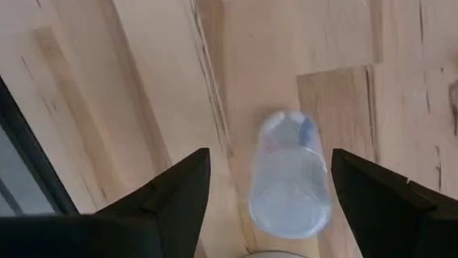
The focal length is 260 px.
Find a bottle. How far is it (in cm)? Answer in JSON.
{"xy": [289, 194], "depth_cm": 9.5}
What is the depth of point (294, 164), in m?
0.101
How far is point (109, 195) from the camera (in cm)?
19.4
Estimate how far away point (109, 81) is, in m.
0.157
